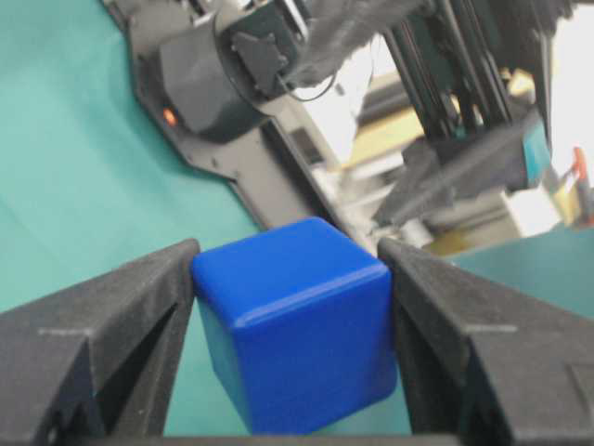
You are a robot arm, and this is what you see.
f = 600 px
Input: Between the surface at column 92, row 378 and the surface at column 242, row 164, how much farther out is the latter? Use centimetres. Round it.
Output: 58 centimetres.
Input: Between the surface at column 282, row 248 and the surface at column 356, row 161, how much farther out is the latter? Use centimetres. Round it.
Output: 198 centimetres.
Input: Between the surface at column 486, row 38 and the surface at column 136, row 140, how much farther out is the latter? Use centimetres. Round it.
Output: 29 centimetres.
Input: Between the block at pixel column 297, row 338 and the surface at column 356, row 193, how much farther out is the latter? Use centimetres. Round it.
Output: 195 centimetres.
